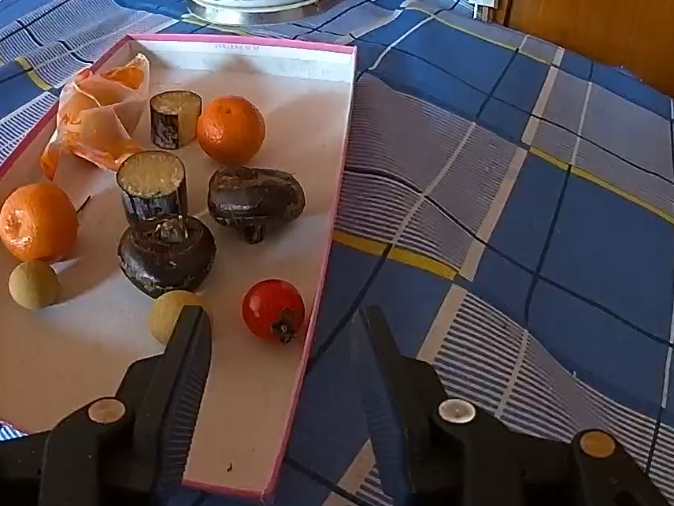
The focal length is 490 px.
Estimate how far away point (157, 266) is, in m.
0.20
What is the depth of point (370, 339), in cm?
10.1
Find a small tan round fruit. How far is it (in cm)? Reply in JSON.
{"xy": [35, 284], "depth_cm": 19.8}
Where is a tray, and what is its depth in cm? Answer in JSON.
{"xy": [21, 366], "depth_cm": 18.7}
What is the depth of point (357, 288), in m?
0.22
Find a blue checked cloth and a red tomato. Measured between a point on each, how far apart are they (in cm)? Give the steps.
Blue checked cloth: pixel (590, 252), depth ≈ 24.3 cm
Red tomato: pixel (271, 306), depth ≈ 19.0 cm
Difference across the image ≈ 18.7 cm
Depth difference = 24.3 − 19.0 = 5.3 cm
Distance = √(difference across the image² + depth difference²) = √(18.7² + 5.3²) = 19.4 cm
